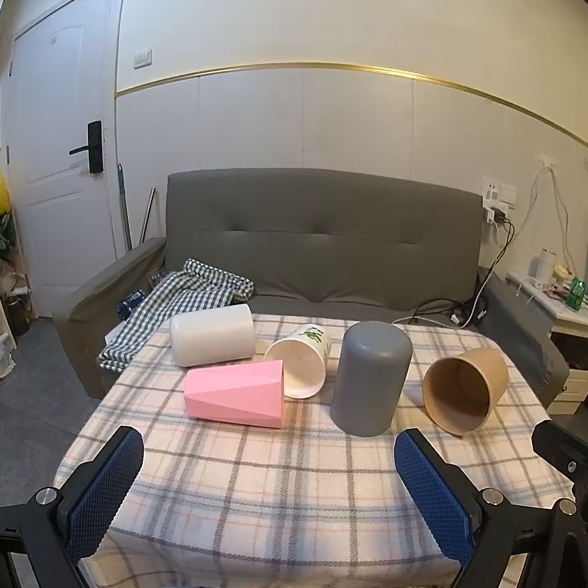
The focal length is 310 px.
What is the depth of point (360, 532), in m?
0.208
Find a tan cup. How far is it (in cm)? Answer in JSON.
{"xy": [464, 387], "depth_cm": 33.9}
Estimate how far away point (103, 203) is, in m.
1.201
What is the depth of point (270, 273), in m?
1.068
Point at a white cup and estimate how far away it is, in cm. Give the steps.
Position in the image: (303, 352)
Edges: (289, 335), (320, 388)
Span in pixels = √((320 - 289)² + (388 - 335)²) = 61 px
True span ≈ 6.9 cm
Depth = focal length × true span / span in pixels = 310 × 6.9 / 61 = 35.1 cm
